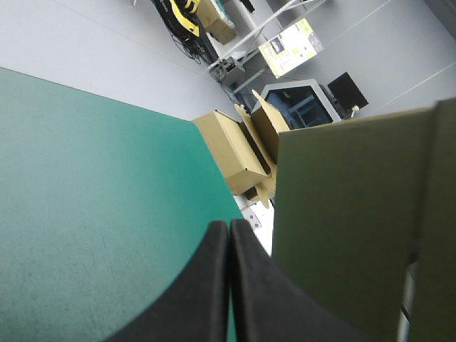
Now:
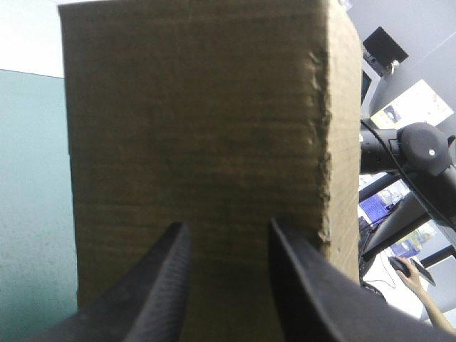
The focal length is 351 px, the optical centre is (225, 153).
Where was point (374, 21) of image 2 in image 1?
[342, 66]
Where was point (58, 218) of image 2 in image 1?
[41, 247]
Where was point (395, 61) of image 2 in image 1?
[356, 106]
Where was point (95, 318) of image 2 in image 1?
on the gripper
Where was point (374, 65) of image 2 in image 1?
[336, 106]
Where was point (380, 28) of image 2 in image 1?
[346, 73]
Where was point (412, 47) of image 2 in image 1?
[373, 96]
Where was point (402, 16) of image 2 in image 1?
[367, 66]
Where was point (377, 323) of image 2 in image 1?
on the gripper
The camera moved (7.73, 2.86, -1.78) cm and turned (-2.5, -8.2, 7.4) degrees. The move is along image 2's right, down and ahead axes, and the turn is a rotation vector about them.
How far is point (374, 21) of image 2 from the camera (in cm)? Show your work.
Same point in image 1: (342, 66)
Lens distortion: small
With the camera's turn undone = (342, 66) rotated by (2.5, 8.2, -7.4) degrees = (388, 25)
Shift in x = 388 - 374 = 14 px
Pixels from centre = 388 - 225 = 163 px
Depth = (focal length * move right - pixels from centre * move ahead) / shift = (351 * 7.73 - 163 * (-1.78)) / 14 = (2713.23 - (-290.14)) / 14 = 3003.37 / 14 = 214.5 cm
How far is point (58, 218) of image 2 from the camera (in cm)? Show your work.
Same point in image 1: (41, 247)
Lens distortion: small
With the camera's turn undone = (41, 247) rotated by (2.5, 8.2, -7.4) degrees = (114, 244)
Shift in x = 114 - 58 = 56 px
Pixels from centre = 114 - 225 = -111 px
Depth = (focal length * move right - pixels from centre * move ahead) / shift = (351 * 7.73 - (-111) * (-1.78)) / 56 = (2713.23 - 197.58) / 56 = 2515.65 / 56 = 44.9 cm
